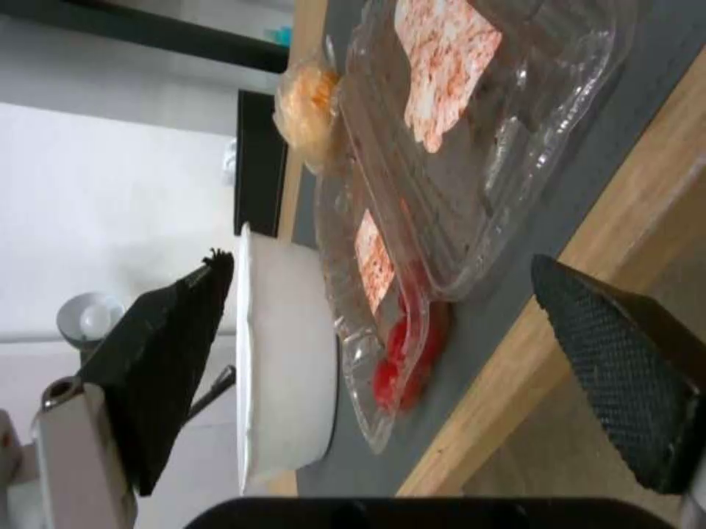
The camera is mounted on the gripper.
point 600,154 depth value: 0.120 m
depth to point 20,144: 0.698 m
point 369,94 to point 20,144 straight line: 0.794 m
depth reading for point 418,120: 0.208 m
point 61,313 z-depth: 0.771 m
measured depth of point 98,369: 0.075 m
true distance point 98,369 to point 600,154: 0.151 m
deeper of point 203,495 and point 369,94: point 203,495
